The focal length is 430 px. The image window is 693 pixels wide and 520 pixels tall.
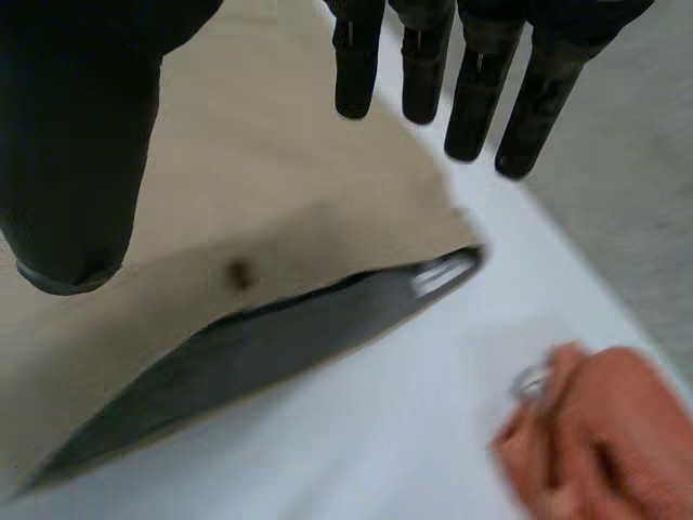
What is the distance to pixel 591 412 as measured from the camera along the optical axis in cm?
27.3

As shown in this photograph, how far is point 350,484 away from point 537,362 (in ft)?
0.789

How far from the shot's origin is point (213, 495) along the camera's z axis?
0.646 feet

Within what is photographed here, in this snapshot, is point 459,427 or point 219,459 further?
point 459,427

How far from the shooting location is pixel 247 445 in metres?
0.216

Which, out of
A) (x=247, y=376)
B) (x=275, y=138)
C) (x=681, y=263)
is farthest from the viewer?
(x=681, y=263)

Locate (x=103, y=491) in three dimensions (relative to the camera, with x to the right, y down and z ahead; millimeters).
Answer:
(-100, 99, 177)

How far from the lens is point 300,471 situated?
0.735ft

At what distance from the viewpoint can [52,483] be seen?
6.70 inches

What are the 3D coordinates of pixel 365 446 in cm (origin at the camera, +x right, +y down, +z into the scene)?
(1.3, 11.3, 25.2)

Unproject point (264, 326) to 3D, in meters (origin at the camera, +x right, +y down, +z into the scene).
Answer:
(-0.047, 0.042, 0.255)

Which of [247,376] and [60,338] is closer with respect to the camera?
[60,338]

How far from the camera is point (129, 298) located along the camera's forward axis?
0.219 metres

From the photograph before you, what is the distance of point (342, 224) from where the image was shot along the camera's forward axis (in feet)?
1.130

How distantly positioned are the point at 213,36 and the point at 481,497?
42.5cm

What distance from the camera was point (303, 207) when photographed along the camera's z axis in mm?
330

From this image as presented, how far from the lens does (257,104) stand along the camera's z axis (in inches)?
14.40

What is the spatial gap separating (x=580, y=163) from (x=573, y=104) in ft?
0.254

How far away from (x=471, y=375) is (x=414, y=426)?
0.261ft

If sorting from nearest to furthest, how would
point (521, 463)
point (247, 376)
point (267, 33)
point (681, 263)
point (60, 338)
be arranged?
point (60, 338), point (247, 376), point (521, 463), point (267, 33), point (681, 263)

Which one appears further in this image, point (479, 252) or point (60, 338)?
point (479, 252)

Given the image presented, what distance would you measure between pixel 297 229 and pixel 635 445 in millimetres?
259

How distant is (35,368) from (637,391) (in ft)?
1.336
